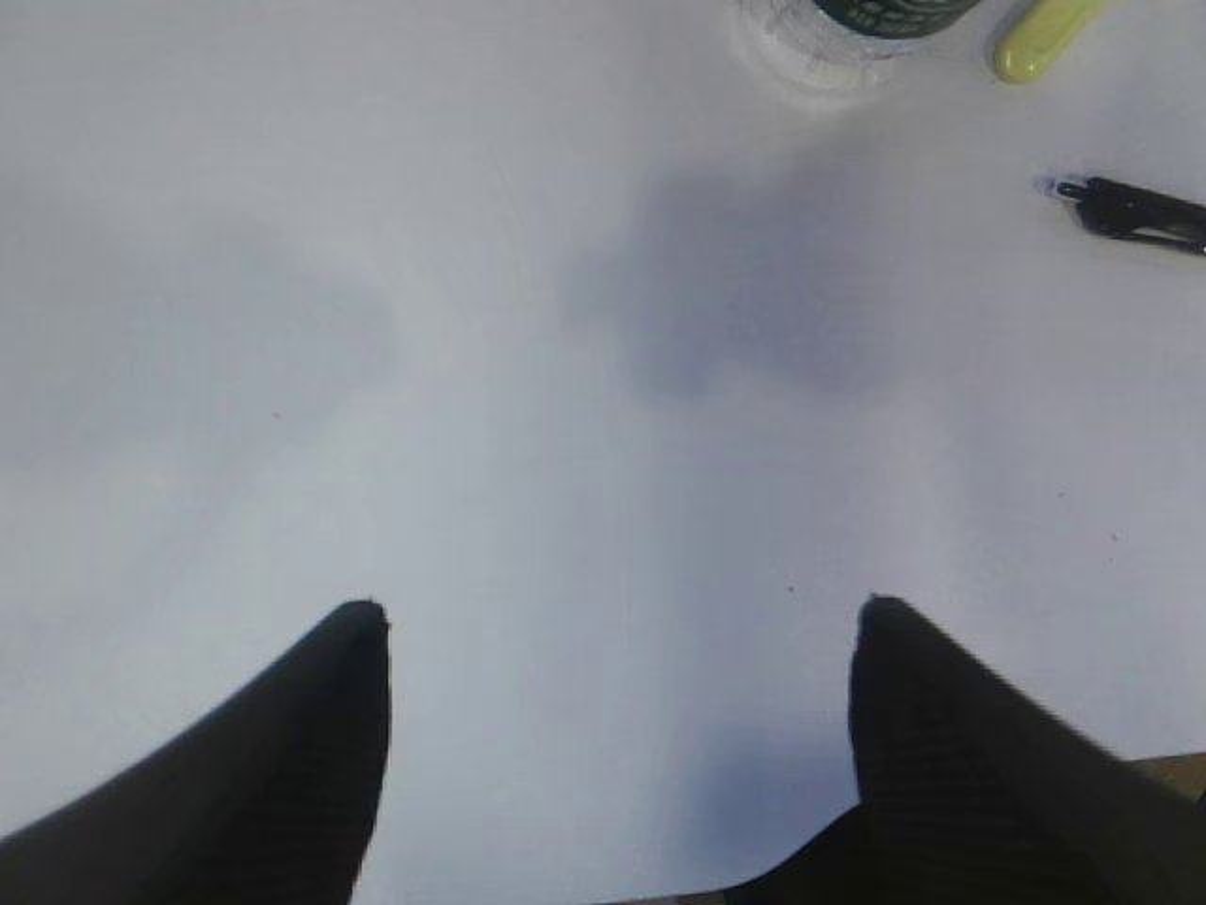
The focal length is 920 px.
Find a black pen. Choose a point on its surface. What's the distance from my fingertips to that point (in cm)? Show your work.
Where the fingertips would meet: at (621, 666), depth: about 12.0 cm
Black pen: at (1131, 210), depth: about 28.2 cm
Forward = object depth - fingertip depth = 28.2 - 12.0 = 16.2 cm
Right of the fingertips: about 15.7 cm
Down from the fingertips: about -9.6 cm
Distance = sqrt(forward^2 + right^2 + down^2) = sqrt(16.2^2 + 15.7^2 + (-9.6)^2) = 24.5 cm
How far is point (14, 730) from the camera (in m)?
0.256
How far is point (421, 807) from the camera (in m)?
0.269
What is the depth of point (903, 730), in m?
0.101
